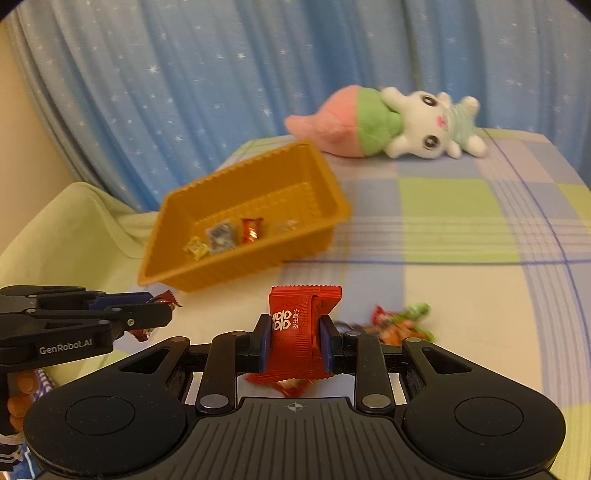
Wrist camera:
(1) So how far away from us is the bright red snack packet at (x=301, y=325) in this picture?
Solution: 13.6 centimetres.
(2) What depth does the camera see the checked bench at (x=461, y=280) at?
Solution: 26.2 centimetres.
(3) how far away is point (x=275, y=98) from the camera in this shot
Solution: 67.0 centimetres.
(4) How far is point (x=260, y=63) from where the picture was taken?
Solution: 59.6 centimetres.
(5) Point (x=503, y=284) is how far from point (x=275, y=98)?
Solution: 69.1 centimetres.
